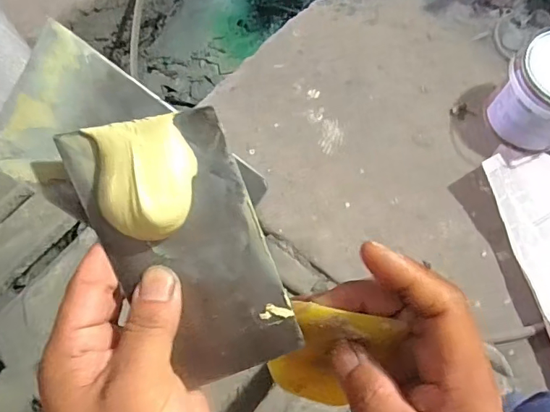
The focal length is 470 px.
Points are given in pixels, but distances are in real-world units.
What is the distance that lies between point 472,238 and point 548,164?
0.218m

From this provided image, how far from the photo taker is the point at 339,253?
80.6 centimetres

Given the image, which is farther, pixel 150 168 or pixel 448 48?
pixel 448 48

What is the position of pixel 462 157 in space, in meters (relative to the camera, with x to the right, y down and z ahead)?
(0.354, -0.092, 0.892)

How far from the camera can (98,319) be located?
0.706 feet

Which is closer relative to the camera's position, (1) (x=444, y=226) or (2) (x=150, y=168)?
(2) (x=150, y=168)

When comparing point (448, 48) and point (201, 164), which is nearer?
point (201, 164)

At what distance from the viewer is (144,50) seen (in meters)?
1.235

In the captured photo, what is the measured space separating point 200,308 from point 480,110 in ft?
2.787

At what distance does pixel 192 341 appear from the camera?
0.235 m

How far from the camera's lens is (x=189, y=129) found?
21.8cm

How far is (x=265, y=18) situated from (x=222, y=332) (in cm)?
118.6

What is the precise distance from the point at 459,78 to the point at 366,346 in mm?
847

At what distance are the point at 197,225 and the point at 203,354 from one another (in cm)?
6.5

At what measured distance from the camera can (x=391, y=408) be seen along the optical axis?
0.216 metres

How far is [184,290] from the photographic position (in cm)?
23.1

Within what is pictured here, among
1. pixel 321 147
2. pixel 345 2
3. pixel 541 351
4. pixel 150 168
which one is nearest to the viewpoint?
pixel 150 168

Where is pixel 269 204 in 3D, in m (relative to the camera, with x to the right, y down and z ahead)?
(-0.010, -0.003, 0.849)

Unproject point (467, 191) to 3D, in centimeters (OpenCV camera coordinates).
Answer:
(34.1, -2.5, 83.7)

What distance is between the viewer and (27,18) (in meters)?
1.017

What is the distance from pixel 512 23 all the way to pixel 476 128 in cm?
28.5

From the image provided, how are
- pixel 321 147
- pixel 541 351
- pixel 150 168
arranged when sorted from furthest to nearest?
1. pixel 321 147
2. pixel 541 351
3. pixel 150 168

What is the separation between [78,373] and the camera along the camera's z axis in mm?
196
